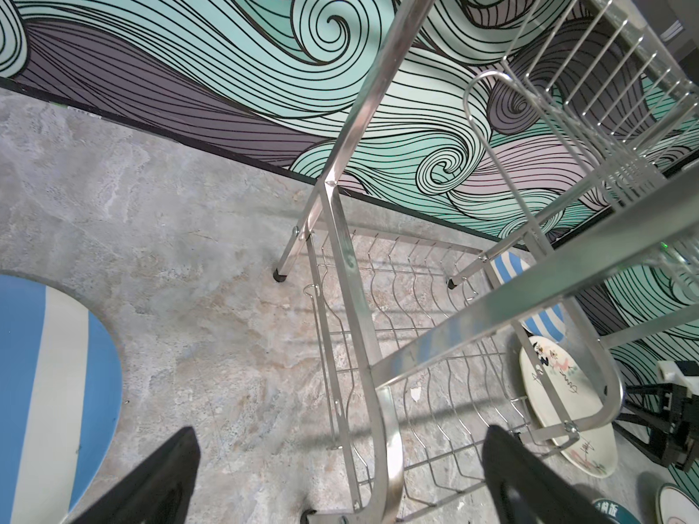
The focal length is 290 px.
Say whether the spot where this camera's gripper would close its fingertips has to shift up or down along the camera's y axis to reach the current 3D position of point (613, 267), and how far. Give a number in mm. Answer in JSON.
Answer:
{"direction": "up", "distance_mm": 52}

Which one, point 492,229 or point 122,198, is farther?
point 492,229

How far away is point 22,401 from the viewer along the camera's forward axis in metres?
0.195

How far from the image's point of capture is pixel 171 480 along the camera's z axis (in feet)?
0.241

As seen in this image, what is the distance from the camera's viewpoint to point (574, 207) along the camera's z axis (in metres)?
0.727

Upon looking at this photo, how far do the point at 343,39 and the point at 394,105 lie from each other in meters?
0.118

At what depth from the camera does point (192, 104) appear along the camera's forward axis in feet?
1.308

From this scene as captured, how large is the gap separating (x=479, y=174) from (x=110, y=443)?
0.653 m

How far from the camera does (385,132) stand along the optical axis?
492mm

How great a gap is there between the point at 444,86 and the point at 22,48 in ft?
1.714

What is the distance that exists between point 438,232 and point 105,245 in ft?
1.727

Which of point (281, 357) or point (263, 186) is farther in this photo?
point (263, 186)

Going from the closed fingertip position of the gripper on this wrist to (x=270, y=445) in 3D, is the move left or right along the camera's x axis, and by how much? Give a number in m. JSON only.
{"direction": "left", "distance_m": 0.068}

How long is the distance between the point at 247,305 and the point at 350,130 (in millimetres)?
201

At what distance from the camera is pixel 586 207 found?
73.4 centimetres

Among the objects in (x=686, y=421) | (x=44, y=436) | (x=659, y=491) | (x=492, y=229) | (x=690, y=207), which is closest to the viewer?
(x=690, y=207)

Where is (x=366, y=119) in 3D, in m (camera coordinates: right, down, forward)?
(0.012, -0.095, 0.214)

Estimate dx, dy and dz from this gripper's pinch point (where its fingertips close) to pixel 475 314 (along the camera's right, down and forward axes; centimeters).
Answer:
(5.5, -3.3, 2.8)

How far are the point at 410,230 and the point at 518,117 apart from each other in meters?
0.248

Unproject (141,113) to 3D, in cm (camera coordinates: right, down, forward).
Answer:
(-28.2, -18.8, 39.4)

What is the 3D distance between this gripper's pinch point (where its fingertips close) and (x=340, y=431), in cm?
19.6

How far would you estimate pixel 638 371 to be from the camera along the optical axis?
665mm

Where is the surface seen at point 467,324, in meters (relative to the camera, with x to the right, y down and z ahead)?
(0.049, 0.024, 0.124)

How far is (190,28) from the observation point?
340mm

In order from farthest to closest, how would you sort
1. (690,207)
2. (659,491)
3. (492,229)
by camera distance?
(492,229)
(659,491)
(690,207)

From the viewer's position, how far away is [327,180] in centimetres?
25.1
